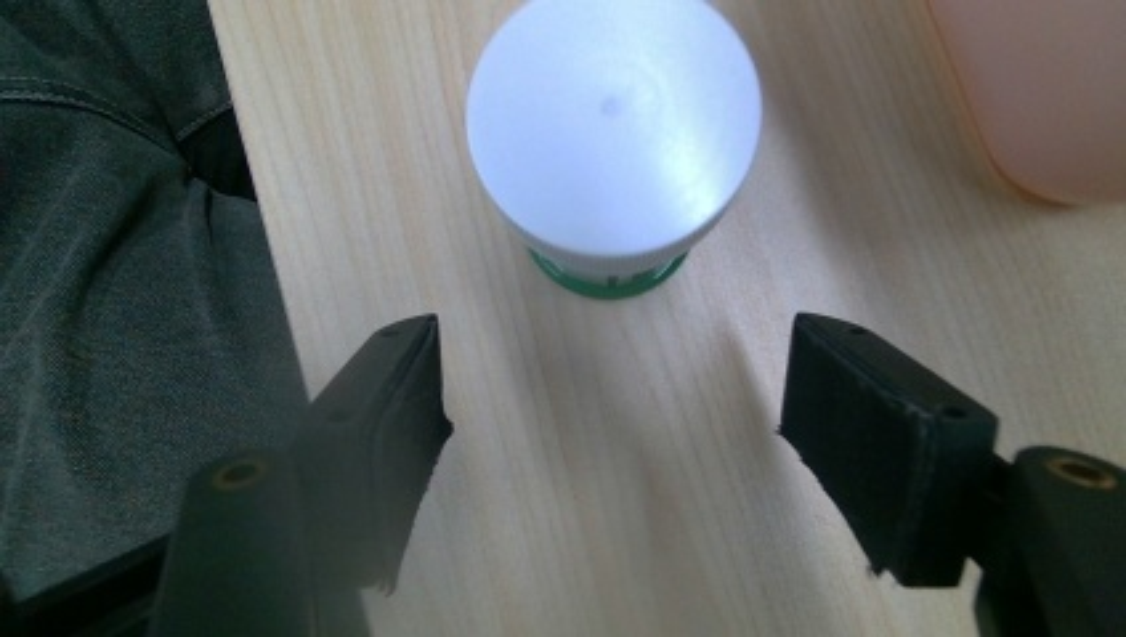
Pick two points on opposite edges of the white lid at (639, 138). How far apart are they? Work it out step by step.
Actual size ~ 3.7 cm
Opposite edges: (468, 138), (755, 138)
Size in pixels = 755 - 468 = 287 px
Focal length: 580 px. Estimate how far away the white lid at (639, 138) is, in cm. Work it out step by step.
Depth = focal length * actual size / size in pixels = 580 * 3.7 / 287 = 7.5 cm
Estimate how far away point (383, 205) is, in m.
0.137
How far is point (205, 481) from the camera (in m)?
0.062
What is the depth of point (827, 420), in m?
0.085
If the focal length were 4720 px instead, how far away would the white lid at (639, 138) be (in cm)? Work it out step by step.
Depth = focal length * actual size / size in pixels = 4720 * 3.7 / 287 = 60.9 cm
